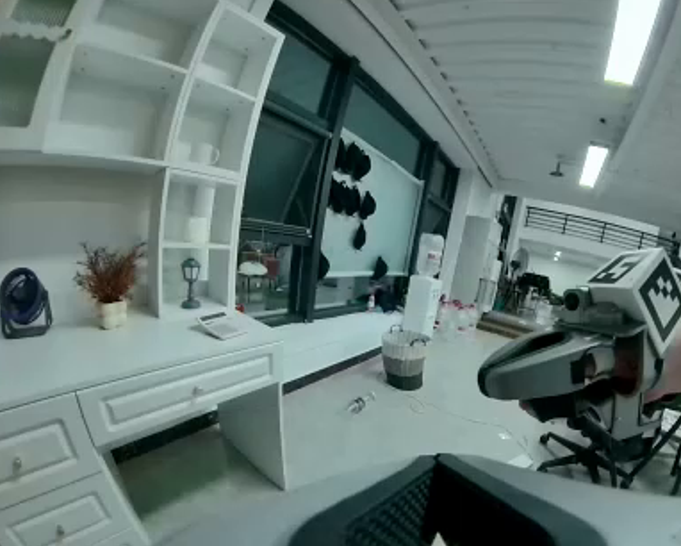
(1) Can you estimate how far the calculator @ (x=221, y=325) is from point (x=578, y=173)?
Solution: 4.72 m
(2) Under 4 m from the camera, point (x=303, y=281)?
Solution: Yes
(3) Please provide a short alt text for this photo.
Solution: A white desk with shelves stands beside dark-framed windows in a room with robotic equipment in view.
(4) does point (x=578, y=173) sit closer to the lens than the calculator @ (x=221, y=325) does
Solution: No
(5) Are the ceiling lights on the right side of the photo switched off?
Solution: No, they are lit.
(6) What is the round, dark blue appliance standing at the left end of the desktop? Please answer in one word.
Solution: Fan
